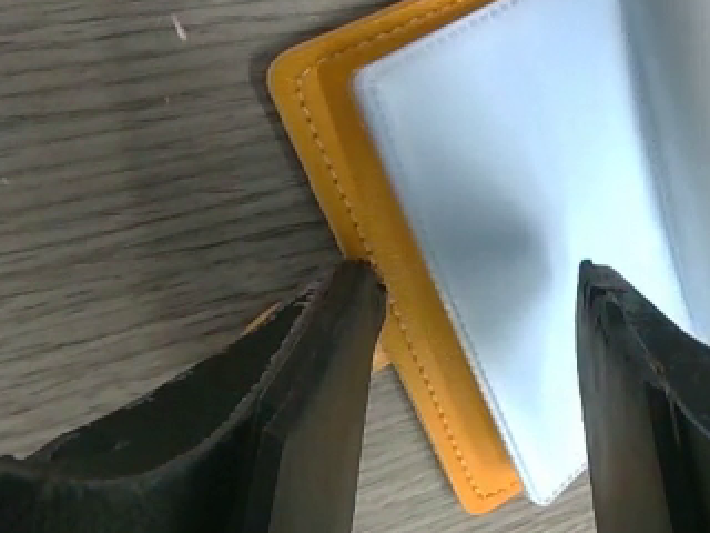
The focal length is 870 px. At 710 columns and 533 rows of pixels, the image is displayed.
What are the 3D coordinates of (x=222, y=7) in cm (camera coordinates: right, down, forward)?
(-2.0, -3.9, 13.2)

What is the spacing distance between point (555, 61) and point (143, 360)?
85mm

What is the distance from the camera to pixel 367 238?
0.490ft

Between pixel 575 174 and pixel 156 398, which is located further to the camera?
pixel 575 174

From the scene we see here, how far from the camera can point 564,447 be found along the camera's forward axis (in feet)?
0.586

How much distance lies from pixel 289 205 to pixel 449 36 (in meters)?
0.038

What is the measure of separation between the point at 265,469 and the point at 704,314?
0.123 metres

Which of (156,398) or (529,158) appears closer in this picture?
(156,398)

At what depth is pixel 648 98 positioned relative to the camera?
153mm

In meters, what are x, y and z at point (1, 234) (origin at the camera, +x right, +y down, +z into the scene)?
(-0.051, -0.005, 0.136)

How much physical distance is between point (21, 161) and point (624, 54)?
3.94 inches

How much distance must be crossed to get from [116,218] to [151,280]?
0.039 ft

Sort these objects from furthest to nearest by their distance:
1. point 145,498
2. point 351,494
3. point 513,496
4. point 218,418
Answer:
point 513,496 → point 351,494 → point 218,418 → point 145,498

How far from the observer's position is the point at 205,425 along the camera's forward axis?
0.084 metres

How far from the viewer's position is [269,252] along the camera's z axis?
15.0cm

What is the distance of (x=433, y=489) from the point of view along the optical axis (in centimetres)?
18.2

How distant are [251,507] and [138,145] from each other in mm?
75

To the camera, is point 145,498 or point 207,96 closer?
point 145,498

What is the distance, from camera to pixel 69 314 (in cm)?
14.4

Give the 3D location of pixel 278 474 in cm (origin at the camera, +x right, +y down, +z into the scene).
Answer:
(-0.7, 1.9, 8.5)

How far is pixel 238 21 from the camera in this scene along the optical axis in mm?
134

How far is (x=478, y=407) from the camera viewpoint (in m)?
0.171

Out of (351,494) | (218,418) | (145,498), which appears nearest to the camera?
(145,498)
